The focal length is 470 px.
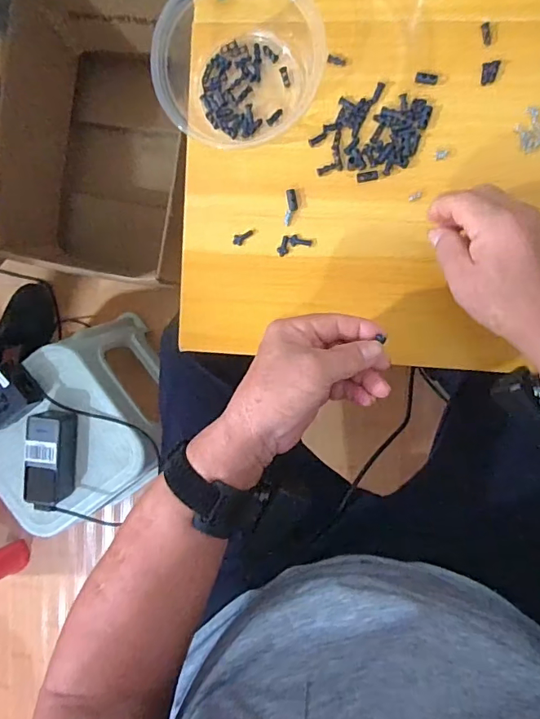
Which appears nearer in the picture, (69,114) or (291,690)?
(291,690)

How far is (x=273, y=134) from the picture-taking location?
1.398 ft

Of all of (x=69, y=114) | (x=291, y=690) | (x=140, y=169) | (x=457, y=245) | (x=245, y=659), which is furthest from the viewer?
(x=140, y=169)

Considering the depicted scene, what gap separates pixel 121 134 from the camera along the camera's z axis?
3.119 ft

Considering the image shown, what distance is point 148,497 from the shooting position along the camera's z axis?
1.124ft

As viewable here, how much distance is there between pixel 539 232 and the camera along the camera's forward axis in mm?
323

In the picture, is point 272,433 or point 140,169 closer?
point 272,433

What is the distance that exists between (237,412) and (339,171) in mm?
239

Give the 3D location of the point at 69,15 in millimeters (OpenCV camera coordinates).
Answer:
(-345, -593, 817)

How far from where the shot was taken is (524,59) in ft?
1.288

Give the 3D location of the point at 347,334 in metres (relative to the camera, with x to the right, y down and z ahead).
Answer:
(0.059, -0.019, 0.359)

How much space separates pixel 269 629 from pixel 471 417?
0.990ft

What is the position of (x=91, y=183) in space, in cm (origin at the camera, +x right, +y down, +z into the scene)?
(-36.0, -35.6, 95.6)

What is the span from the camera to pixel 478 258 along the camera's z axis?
33.4cm

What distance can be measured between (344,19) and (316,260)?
0.209 m

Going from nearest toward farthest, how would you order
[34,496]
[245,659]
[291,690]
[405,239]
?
[291,690], [245,659], [405,239], [34,496]

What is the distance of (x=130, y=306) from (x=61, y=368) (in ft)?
1.089

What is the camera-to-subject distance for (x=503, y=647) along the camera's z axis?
304 millimetres

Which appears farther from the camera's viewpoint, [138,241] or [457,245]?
[138,241]

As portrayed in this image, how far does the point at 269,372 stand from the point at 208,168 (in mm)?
217

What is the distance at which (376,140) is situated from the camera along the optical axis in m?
0.414

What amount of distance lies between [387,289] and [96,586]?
331mm

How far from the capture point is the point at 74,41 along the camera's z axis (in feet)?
2.751
